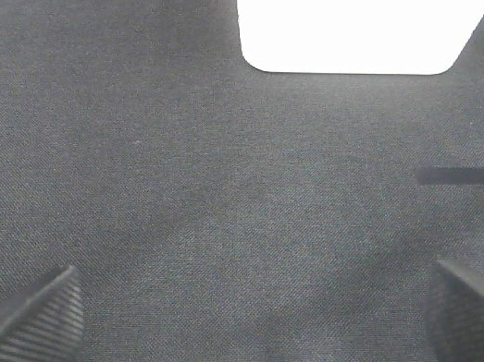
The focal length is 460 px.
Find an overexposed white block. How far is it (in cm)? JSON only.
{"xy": [373, 22], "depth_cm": 39.5}
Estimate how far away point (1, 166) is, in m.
0.39
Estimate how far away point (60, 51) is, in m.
0.47
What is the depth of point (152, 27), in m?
0.49
